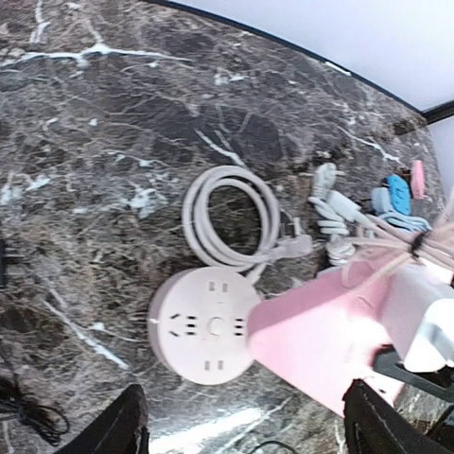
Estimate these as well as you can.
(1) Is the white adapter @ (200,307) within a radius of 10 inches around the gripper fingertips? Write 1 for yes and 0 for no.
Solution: 1
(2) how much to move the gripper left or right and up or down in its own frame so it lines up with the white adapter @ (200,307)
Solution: 1.4 inches left; 2.9 inches down
